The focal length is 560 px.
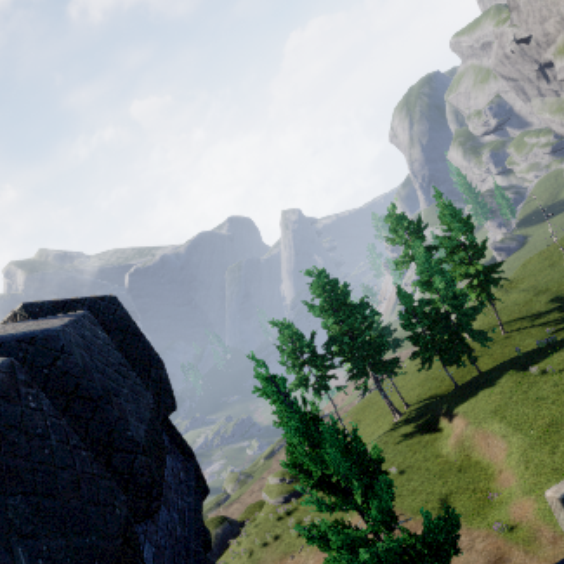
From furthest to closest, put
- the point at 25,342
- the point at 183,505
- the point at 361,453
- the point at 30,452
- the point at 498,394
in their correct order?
the point at 498,394, the point at 361,453, the point at 183,505, the point at 25,342, the point at 30,452

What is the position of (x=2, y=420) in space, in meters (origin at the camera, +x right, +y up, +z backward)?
(-1.39, -0.70, -2.59)

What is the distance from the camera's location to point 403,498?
32597 mm

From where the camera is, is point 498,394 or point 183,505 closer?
point 183,505

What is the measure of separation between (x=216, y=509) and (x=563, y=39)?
82.4m

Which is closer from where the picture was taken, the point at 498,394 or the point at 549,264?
the point at 498,394

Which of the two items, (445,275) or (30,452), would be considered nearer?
(30,452)

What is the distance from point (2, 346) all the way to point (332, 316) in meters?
37.4

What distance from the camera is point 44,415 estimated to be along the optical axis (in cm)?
306

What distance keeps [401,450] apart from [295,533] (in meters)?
9.41

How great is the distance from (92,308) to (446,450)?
32055mm

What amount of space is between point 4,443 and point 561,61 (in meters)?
101

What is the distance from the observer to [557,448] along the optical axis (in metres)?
27.5

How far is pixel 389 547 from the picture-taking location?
36.3 feet

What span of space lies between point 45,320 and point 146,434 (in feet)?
5.01

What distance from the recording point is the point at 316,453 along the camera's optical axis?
12.1m

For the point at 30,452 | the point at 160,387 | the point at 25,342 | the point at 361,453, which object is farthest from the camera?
the point at 361,453

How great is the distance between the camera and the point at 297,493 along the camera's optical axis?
130ft

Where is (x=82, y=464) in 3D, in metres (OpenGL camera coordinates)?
(-1.20, -1.10, -3.10)

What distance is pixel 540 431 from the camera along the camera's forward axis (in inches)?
1156

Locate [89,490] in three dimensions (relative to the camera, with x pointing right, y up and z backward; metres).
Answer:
(-1.11, -1.20, -2.95)

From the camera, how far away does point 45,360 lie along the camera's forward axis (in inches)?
172

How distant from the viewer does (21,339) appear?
4330 millimetres
